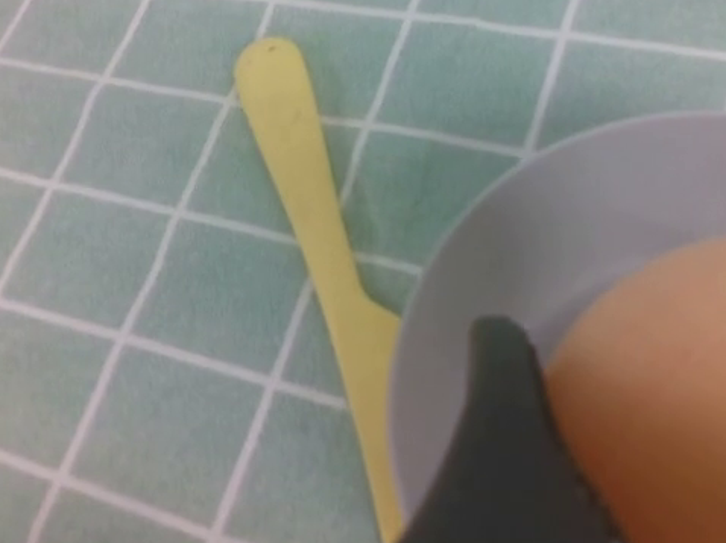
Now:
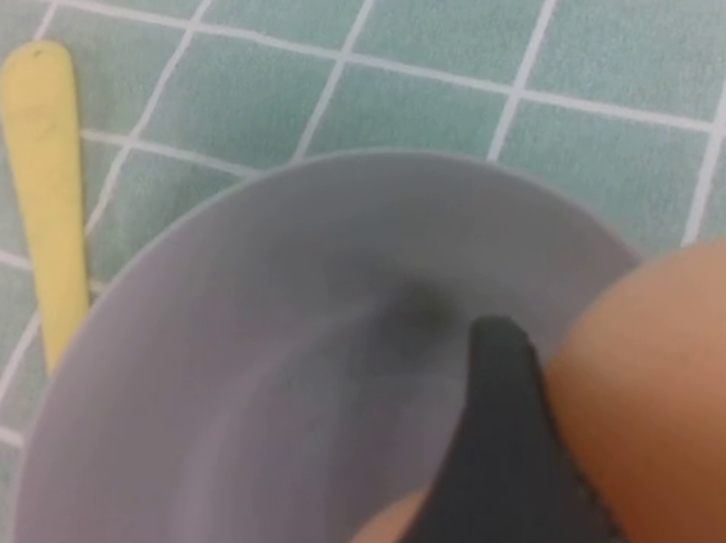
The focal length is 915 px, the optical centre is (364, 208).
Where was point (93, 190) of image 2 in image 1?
[340, 170]
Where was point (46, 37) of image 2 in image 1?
[268, 34]
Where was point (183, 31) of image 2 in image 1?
[401, 21]
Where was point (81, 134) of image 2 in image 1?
[321, 119]
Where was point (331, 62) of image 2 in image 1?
[552, 42]
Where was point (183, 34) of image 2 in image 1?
[401, 23]
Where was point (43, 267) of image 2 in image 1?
[307, 240]
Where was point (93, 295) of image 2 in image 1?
[359, 263]
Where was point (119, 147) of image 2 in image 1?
[358, 130]
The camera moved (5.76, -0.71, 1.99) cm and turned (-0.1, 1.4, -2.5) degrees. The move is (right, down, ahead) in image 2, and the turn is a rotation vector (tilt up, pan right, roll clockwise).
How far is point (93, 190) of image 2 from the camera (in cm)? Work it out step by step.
Same point in image 1: (340, 170)
Lens distortion: small
Corrected for the turn = (340, 170) rotated by (0.1, -1.4, 2.5) degrees = (319, 167)
Shift in x = 319 - 93 = 226 px
Pixels from centre = 319 - 364 = -45 px
Depth = (focal length * move right - pixels from centre * move ahead) / shift = (915 * 5.76 - (-45) * 1.99) / 226 = (5270.4 - (-89.55)) / 226 = 5359.95 / 226 = 23.7 cm
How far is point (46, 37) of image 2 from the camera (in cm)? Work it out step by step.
Same point in image 1: (268, 34)
Lens distortion: small
Corrected for the turn = (268, 34) rotated by (0.1, -1.4, 2.5) degrees = (253, 27)
Shift in x = 253 - 46 = 207 px
Pixels from centre = 253 - 364 = -111 px
Depth = (focal length * move right - pixels from centre * move ahead) / shift = (915 * 5.76 - (-111) * 1.99) / 207 = (5270.4 - (-220.89)) / 207 = 5491.29 / 207 = 26.5 cm
